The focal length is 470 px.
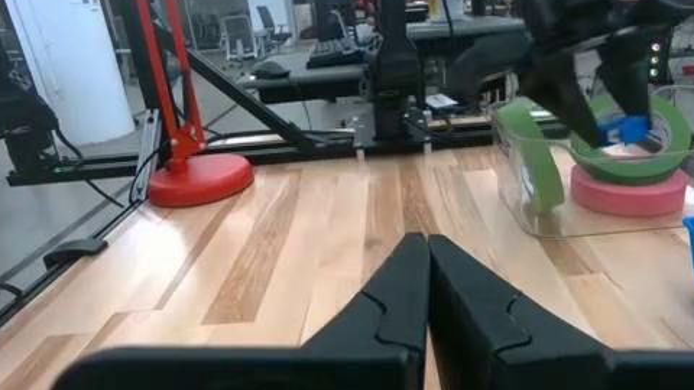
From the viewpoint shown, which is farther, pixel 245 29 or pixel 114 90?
pixel 245 29

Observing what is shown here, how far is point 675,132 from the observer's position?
47.5 cm

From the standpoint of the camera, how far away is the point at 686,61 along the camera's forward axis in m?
4.01

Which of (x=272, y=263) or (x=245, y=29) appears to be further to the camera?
(x=245, y=29)

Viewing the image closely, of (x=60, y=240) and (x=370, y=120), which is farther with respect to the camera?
(x=60, y=240)

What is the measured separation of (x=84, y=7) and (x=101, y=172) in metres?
3.06

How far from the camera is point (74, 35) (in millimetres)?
3291

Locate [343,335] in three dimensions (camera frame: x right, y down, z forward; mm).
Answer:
(0, 18, 62)

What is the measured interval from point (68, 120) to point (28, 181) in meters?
3.03

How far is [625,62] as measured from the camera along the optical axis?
349 mm

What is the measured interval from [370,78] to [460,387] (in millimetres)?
670

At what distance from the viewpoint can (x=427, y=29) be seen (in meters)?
1.12

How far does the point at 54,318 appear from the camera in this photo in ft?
1.46

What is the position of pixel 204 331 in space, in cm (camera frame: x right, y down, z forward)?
(-11.4, 11.1, 39.8)

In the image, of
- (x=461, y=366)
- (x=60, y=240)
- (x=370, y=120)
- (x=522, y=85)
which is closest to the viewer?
(x=461, y=366)

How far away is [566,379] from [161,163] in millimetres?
751

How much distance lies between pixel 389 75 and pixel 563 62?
0.38 metres

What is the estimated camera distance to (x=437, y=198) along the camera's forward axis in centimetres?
57.9

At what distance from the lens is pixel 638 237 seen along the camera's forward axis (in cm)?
43.7

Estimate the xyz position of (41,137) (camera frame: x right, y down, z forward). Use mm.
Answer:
(-500, -95, 807)

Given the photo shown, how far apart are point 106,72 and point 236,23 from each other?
48.89 inches

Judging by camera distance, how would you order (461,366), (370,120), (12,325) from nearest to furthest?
(461,366) < (12,325) < (370,120)

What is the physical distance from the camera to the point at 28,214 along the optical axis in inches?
112.46
